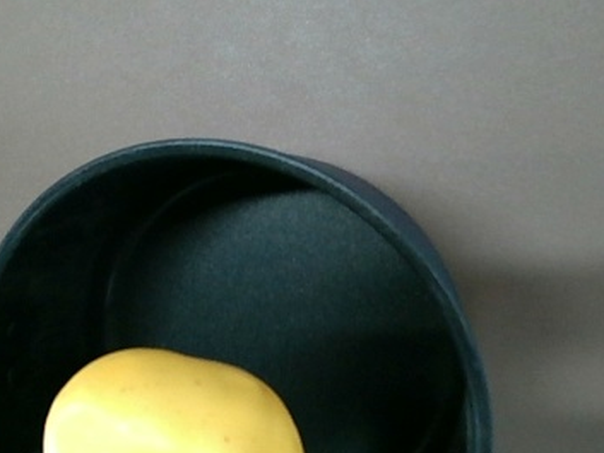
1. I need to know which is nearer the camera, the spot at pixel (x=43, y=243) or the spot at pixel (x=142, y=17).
The spot at pixel (x=43, y=243).
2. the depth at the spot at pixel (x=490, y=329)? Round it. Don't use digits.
Twenty-six centimetres.
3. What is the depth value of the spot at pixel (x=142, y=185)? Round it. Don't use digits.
Twenty-three centimetres.
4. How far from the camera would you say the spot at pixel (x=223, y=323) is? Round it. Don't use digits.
Twenty-seven centimetres.
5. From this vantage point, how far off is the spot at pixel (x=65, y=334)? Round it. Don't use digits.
Twenty-five centimetres.
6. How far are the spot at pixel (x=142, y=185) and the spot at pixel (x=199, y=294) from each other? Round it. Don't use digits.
Six centimetres.
